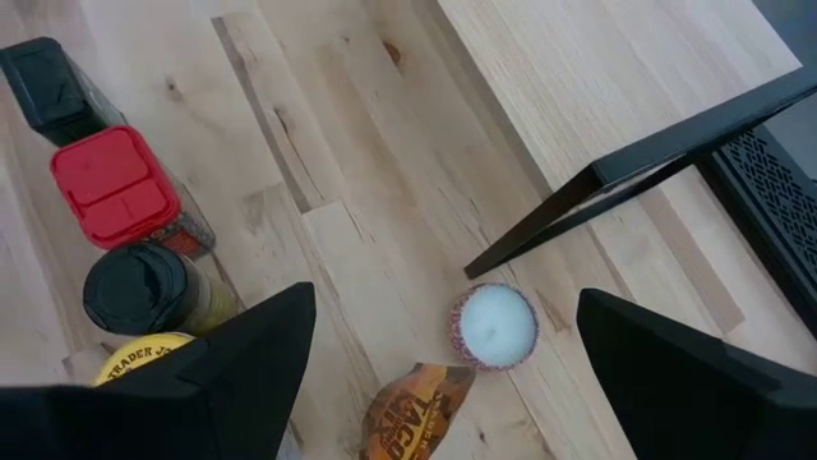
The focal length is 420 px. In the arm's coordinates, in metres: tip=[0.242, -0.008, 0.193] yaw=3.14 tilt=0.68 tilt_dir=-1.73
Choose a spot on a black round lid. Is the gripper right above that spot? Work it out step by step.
Black round lid: pixel (134, 289)
Spot straight below the gripper: (390, 343)
Error right in the picture ≈ -0.127 m
Error up in the picture ≈ 0.018 m
Picture right, in the arm's axes = (cos(yaw), sin(yaw)) = (cos(3.14), sin(3.14)) = (-1.000, 0.002)
Picture up, in the arm's axes = (-sin(yaw), cos(yaw)) = (-0.002, -1.000)
Move = error right × picture right + error up × picture up = -0.127 × (-1.000, 0.002) + 0.018 × (-0.002, -1.000) = (0.127, -0.018) m
Target = tip + move = (0.242, -0.008) + (0.127, -0.018) = (0.369, -0.026) m
Distance to move = √(0.127² + (-0.018)²) = 0.128 m
Lined up (within 0.02 m)? 0.128 ≥ 0.02, so no
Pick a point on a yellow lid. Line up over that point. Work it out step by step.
Yellow lid: pixel (155, 345)
Spot straight below the gripper: (390, 343)
Error right in the picture ≈ -0.113 m
Error up in the picture ≈ -0.007 m
Picture right, in the arm's axes = (cos(yaw), sin(yaw)) = (cos(3.14), sin(3.14)) = (-1.000, 0.002)
Picture up, in the arm's axes = (-sin(yaw), cos(yaw)) = (-0.002, -1.000)
Move = error right × picture right + error up × picture up = -0.113 × (-1.000, 0.002) + (-0.007) × (-0.002, -1.000) = (0.113, 0.007) m
Target = tip + move = (0.242, -0.008) + (0.113, 0.007) = (0.355, -0.001) m
Distance to move = √(0.113² + 0.007²) = 0.113 m
Lined up already (within 0.02 m)? 0.113 ≥ 0.02, so no
